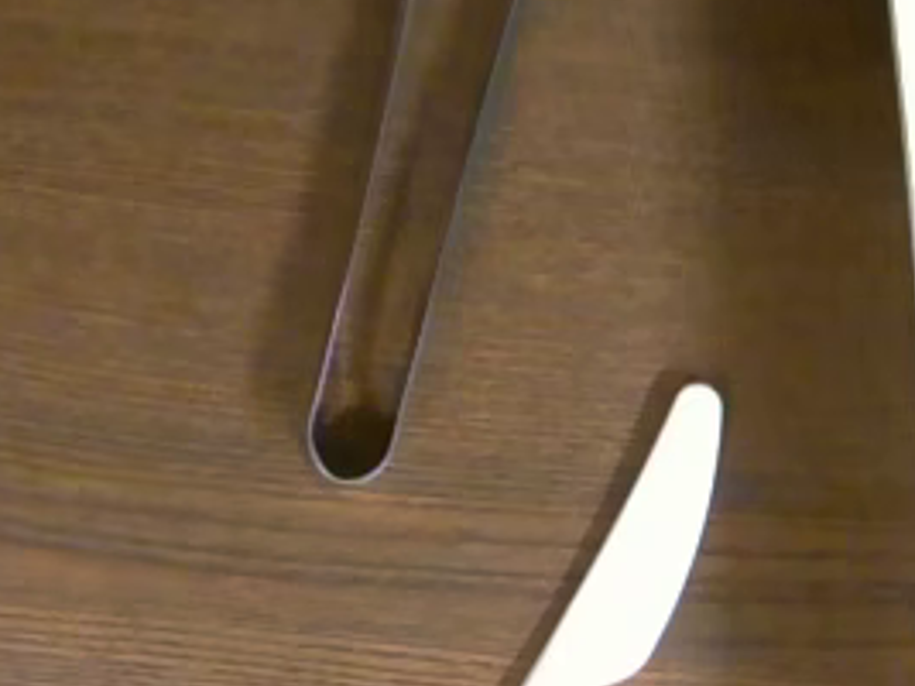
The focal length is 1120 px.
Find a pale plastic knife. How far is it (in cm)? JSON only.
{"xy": [608, 629], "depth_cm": 27.2}
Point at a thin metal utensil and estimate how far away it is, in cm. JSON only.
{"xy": [351, 430], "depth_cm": 28.4}
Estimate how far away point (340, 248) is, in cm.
29.6
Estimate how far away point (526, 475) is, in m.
0.28
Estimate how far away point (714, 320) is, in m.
0.29
